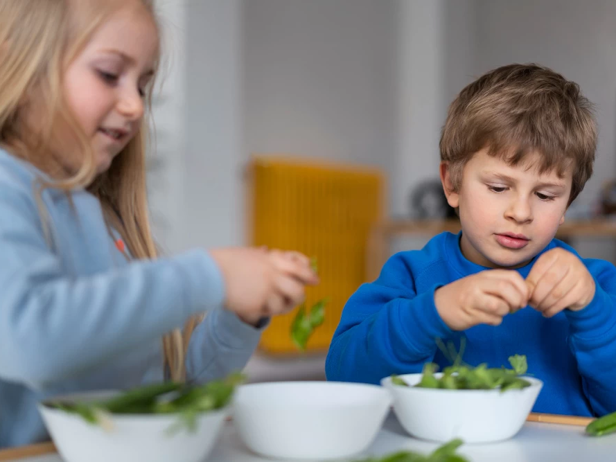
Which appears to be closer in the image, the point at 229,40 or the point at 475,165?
the point at 475,165

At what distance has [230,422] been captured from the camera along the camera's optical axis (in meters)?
0.74

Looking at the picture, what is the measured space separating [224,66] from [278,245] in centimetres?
88

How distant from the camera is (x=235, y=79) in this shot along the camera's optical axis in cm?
313

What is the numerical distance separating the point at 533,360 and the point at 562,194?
0.75ft

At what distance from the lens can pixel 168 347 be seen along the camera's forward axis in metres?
0.89

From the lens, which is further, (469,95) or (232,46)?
(232,46)

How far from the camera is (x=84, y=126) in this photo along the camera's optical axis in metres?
0.78

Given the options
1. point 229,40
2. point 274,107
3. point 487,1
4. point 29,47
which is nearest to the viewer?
point 29,47

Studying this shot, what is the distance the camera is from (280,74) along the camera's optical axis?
3698mm

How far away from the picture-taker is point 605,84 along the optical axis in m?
4.40

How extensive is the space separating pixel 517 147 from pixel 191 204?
211 cm

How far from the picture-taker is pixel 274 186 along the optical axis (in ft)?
11.4

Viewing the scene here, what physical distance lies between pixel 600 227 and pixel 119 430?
2.98m

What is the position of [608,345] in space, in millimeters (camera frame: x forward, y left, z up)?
(869, -349, -133)

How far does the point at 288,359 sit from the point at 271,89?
1.32 meters

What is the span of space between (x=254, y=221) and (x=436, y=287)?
2694mm

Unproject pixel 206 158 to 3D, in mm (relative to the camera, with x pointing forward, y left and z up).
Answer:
(3040, 411, 295)

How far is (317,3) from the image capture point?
3824mm

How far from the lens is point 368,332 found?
0.93m

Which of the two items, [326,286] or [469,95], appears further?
[326,286]

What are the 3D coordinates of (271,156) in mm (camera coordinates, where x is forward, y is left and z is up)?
(3647, 175, 364)

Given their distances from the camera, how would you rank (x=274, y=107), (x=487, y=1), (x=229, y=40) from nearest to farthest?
(x=229, y=40) < (x=274, y=107) < (x=487, y=1)
